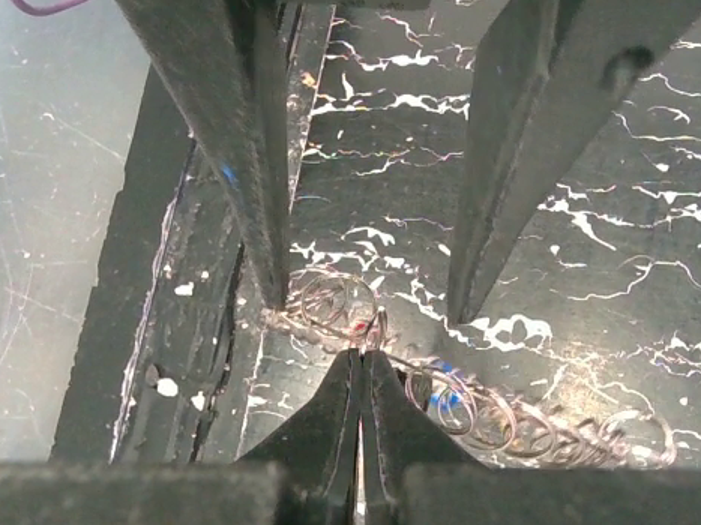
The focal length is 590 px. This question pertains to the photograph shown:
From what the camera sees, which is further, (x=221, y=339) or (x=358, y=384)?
(x=221, y=339)

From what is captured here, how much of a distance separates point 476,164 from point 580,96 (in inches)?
1.55

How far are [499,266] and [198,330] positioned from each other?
358 millimetres

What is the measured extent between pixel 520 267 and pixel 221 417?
0.245 metres

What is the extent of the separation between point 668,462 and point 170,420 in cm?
35.0

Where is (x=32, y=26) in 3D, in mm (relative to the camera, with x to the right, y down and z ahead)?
(-295, -219, 559)

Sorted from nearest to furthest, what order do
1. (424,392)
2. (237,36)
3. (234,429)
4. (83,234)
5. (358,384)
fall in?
(237,36)
(358,384)
(424,392)
(234,429)
(83,234)

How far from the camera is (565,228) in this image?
1.315ft

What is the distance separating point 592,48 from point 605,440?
0.336m

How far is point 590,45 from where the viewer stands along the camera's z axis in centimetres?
9.2

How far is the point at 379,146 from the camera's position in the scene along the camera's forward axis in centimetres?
44.7

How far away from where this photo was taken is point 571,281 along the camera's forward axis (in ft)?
1.288

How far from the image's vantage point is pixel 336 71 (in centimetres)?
46.9

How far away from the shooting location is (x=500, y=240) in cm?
13.0

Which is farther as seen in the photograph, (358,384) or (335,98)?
(335,98)

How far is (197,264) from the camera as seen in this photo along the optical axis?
46.9 centimetres

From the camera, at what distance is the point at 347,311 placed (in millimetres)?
427

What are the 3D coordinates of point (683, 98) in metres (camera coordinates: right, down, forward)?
(0.229, -0.113, 0.399)

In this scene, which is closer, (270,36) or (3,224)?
(270,36)

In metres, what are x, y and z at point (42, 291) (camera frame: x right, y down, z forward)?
(-0.257, 0.025, 0.496)

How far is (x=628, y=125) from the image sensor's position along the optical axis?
1.327ft

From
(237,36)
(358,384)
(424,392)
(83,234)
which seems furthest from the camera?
(83,234)

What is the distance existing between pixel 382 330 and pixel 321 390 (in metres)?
0.307
